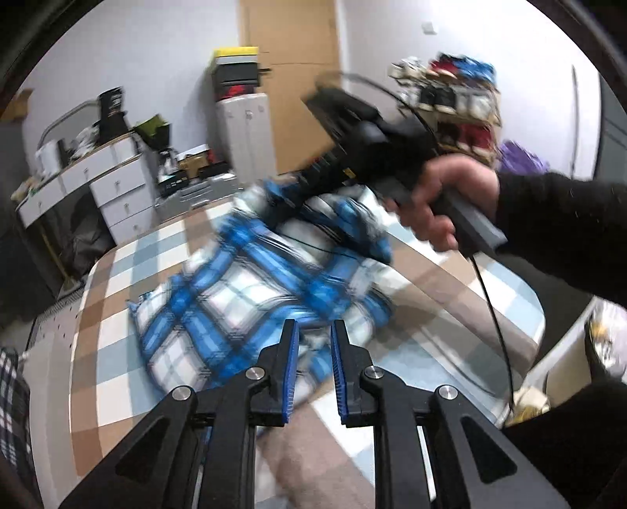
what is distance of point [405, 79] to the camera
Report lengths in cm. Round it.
91
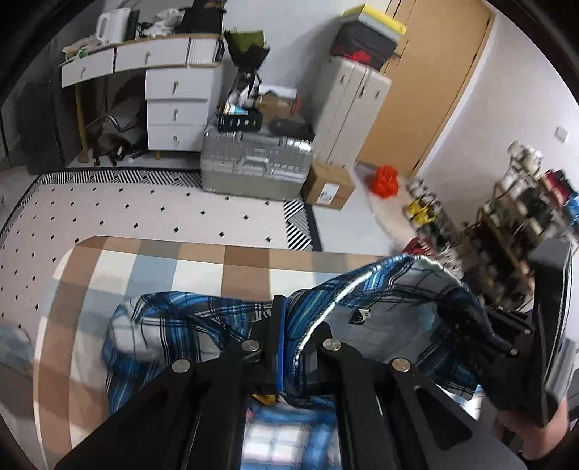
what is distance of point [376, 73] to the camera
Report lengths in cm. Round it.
72
